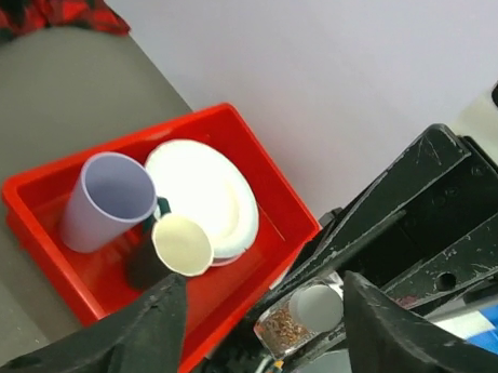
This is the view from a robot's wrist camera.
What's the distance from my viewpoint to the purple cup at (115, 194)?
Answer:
20.7 inches
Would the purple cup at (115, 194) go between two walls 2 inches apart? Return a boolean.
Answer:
false
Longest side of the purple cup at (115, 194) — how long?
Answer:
4.8 inches
